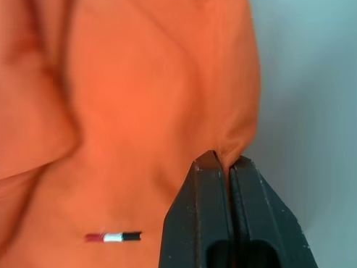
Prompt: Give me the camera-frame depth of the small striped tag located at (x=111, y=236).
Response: 0.131 m

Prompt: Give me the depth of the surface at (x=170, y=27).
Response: 0.108 m

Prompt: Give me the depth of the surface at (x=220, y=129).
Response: 0.083 m

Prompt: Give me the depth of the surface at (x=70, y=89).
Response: 0.139 m

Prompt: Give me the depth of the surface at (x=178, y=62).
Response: 0.106 m

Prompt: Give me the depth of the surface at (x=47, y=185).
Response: 0.153 m

